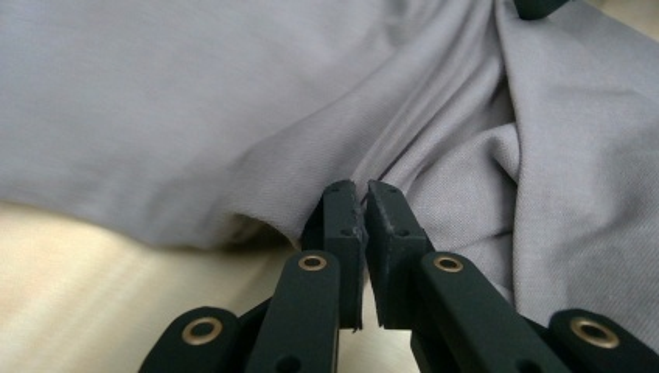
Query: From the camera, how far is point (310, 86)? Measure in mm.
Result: 126 mm.
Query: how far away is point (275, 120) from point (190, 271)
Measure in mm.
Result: 55 mm.
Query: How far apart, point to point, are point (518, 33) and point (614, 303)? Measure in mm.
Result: 127 mm.
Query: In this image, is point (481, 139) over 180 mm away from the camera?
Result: No.
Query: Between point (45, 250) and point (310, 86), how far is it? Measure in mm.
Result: 100 mm.
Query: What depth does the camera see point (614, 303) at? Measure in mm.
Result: 93 mm.
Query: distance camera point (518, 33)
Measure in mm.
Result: 162 mm.
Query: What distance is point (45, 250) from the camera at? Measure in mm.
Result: 101 mm.
